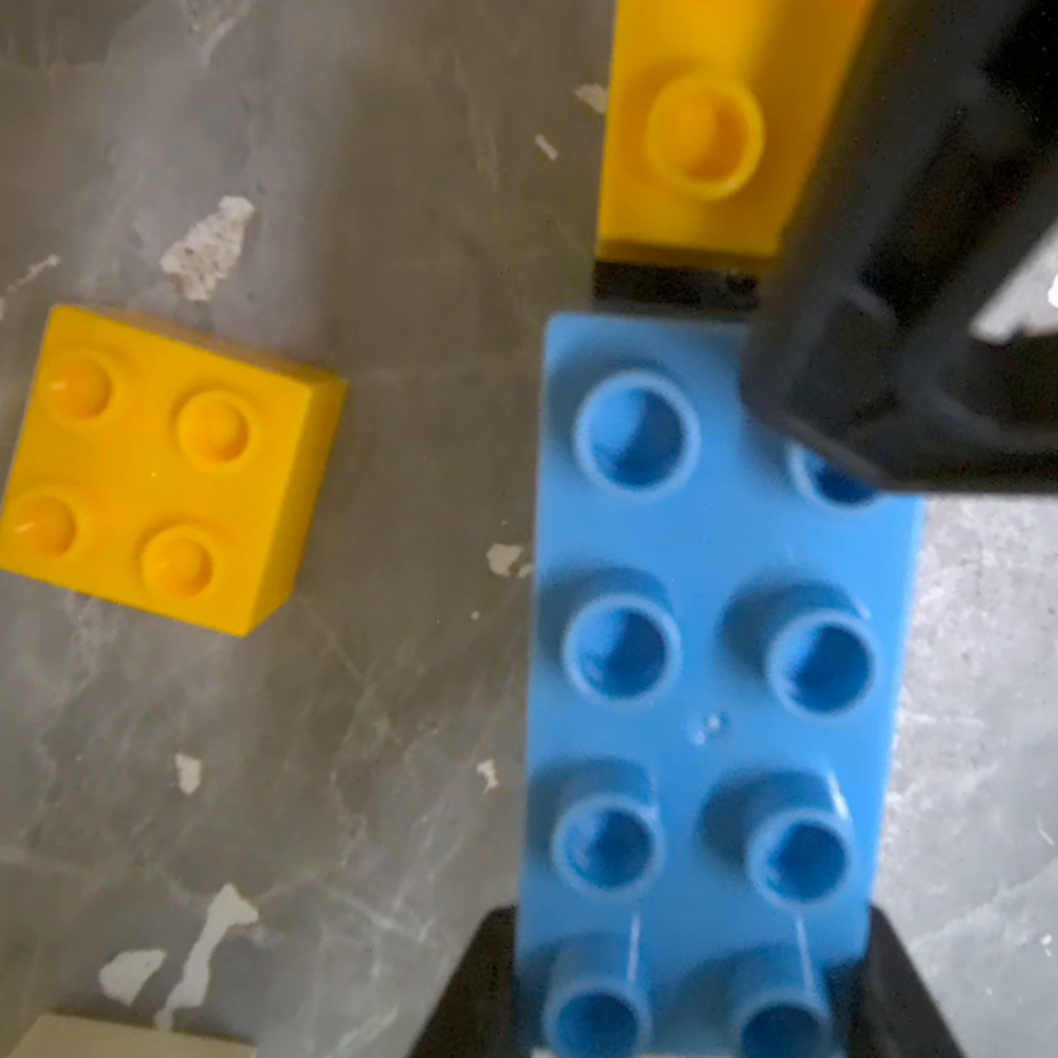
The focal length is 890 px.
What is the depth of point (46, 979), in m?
0.133
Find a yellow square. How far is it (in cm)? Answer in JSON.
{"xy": [172, 446], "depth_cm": 10.8}
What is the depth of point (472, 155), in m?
0.128
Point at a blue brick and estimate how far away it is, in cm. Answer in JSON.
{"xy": [723, 573], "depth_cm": 7.4}
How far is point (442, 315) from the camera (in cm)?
13.0
